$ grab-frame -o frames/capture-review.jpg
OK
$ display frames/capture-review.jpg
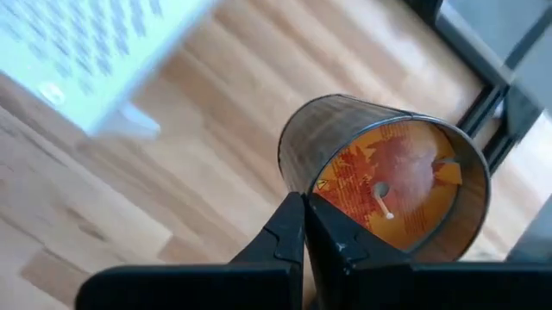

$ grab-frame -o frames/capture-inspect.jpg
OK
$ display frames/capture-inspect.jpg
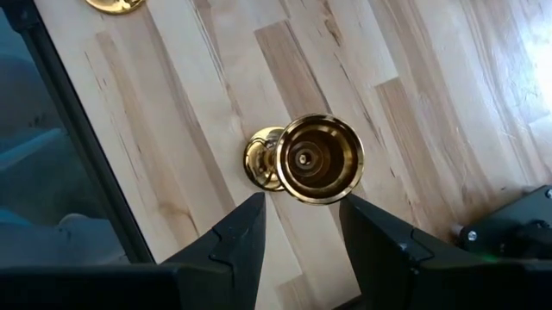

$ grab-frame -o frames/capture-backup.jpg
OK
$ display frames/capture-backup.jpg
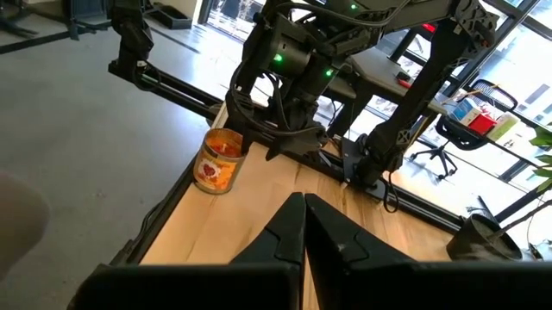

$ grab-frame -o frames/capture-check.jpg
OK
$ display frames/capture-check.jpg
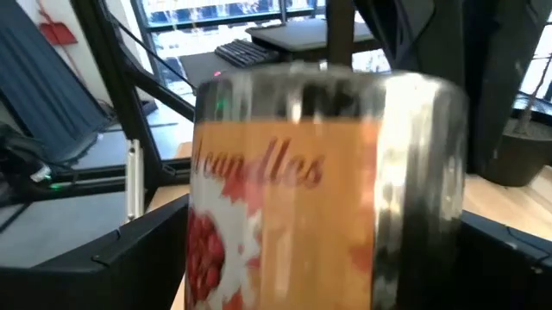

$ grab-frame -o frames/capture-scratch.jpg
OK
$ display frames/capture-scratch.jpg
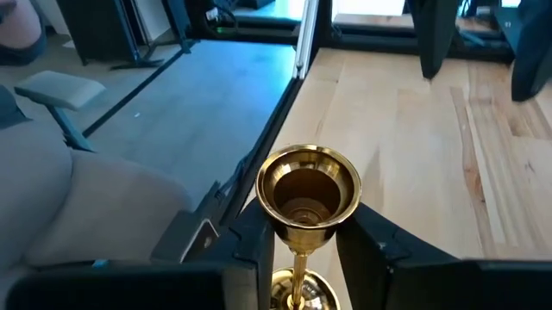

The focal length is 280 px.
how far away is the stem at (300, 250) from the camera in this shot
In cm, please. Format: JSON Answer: {"answer_cm": 9.5}
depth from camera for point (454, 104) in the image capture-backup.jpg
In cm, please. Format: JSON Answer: {"answer_cm": 218.3}
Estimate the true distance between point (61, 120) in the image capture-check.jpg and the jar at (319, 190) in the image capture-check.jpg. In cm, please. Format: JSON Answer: {"answer_cm": 297.7}
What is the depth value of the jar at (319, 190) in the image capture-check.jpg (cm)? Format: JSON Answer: {"answer_cm": 5.5}
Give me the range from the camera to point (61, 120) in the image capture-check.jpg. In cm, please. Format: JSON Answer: {"answer_cm": 234.4}
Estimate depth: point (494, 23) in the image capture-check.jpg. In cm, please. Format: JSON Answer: {"answer_cm": 6.9}
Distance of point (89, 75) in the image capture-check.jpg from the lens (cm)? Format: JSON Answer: {"answer_cm": 287.3}
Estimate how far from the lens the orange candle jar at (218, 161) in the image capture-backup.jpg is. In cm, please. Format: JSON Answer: {"answer_cm": 44.0}
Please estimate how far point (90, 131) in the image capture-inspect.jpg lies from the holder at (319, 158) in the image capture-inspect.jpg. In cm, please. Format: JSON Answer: {"answer_cm": 26.1}
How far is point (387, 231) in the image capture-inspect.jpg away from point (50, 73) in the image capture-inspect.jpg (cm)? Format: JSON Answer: {"answer_cm": 33.4}
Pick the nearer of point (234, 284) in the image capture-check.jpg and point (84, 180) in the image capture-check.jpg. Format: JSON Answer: {"answer": "point (234, 284) in the image capture-check.jpg"}
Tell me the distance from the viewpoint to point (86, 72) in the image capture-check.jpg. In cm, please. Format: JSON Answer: {"answer_cm": 285.3}
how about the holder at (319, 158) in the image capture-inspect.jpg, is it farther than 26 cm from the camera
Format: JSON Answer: {"answer": false}
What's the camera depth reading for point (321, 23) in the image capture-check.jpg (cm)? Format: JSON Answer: {"answer_cm": 121.4}
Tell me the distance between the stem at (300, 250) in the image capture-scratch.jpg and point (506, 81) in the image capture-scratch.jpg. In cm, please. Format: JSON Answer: {"answer_cm": 46.6}
